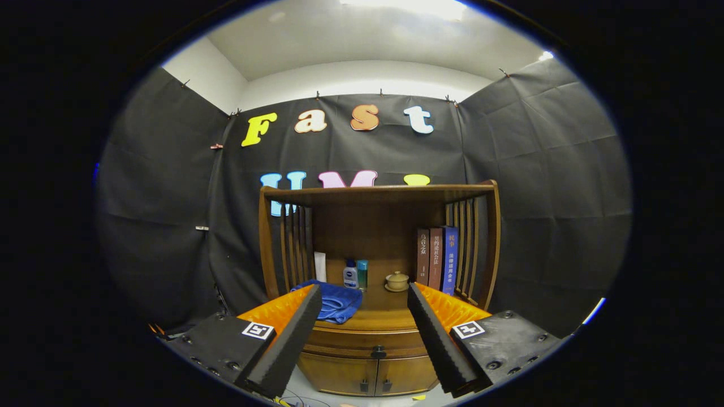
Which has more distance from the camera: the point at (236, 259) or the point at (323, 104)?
the point at (323, 104)
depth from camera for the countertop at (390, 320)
408 mm
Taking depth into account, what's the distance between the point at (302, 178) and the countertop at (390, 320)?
995 mm
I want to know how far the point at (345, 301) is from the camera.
440 mm
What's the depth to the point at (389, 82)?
1385 mm
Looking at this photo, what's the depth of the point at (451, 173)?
1128 mm
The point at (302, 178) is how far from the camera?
1085 mm
